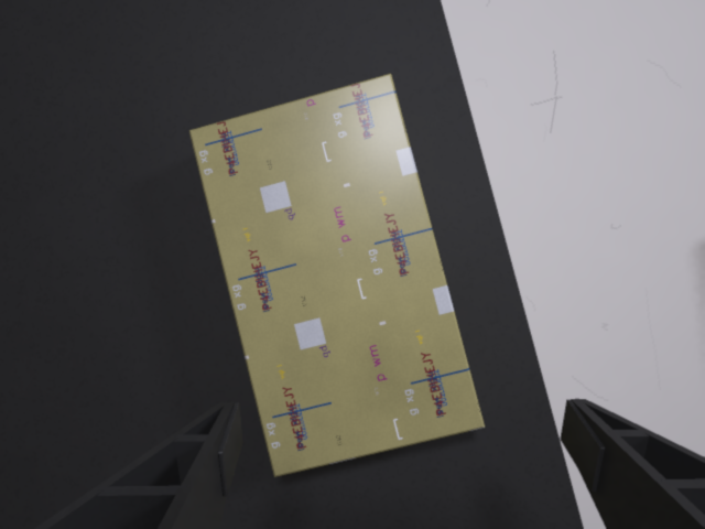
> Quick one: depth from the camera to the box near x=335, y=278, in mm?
207 mm
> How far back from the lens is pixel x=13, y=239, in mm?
246 mm
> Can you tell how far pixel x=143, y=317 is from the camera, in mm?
241 mm
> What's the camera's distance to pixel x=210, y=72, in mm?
241 mm
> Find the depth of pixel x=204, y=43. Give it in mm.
242 mm
